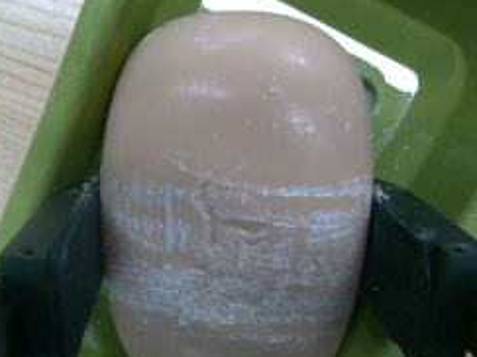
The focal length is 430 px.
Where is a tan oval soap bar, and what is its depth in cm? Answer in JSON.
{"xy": [238, 163], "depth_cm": 7.7}
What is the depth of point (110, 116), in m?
0.085
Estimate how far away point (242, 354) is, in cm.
8.9
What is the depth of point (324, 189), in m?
0.080
